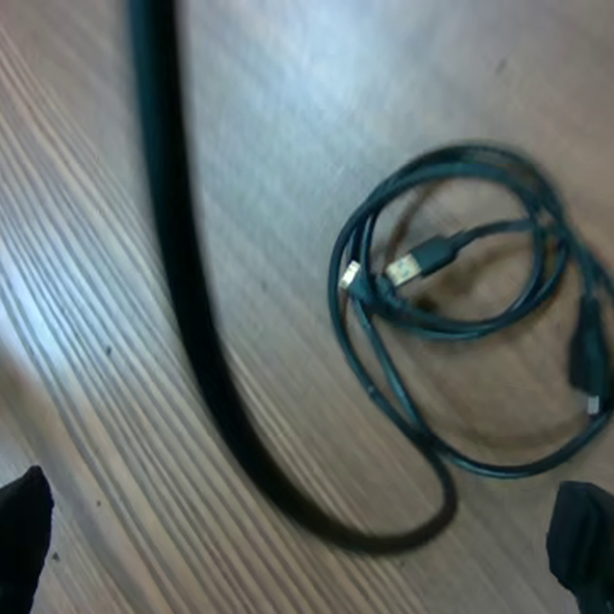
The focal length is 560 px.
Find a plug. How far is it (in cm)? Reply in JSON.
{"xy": [589, 348], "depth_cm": 25.2}
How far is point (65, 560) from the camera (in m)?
0.33
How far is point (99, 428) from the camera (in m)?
0.33
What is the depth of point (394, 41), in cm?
30.1
